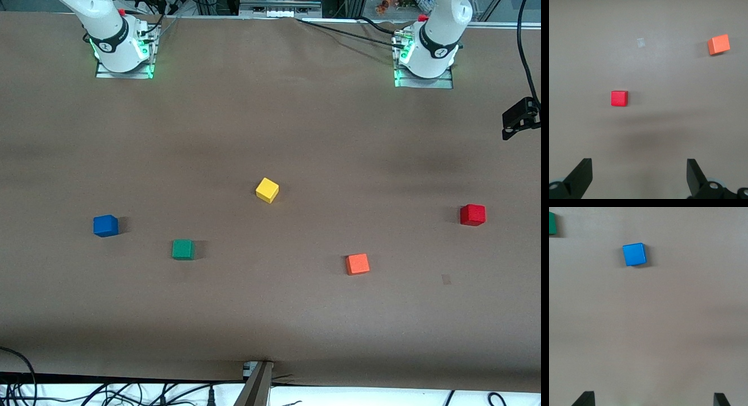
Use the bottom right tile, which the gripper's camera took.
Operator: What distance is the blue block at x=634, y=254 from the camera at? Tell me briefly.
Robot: About 0.498 metres.
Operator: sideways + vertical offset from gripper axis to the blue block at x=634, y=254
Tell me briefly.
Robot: That's 0.074 metres to the left and 0.191 metres up.
